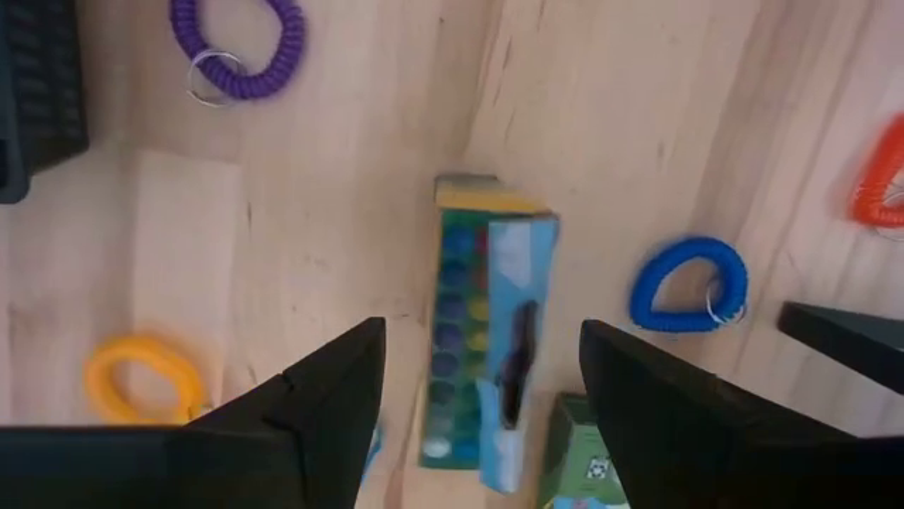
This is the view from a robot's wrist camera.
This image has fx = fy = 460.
How far should you strafe to line up with the small green box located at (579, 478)?
A) right by 5 centimetres
B) left by 5 centimetres
A)
How far vertically does the small green box sit from the gripper's forward line, in the gripper's own frame?
A) up by 11 centimetres
B) down by 11 centimetres
B)
How far away along the pointing direction is the small green box from the gripper fingertips?
A) 14 centimetres
B) 6 centimetres
B)
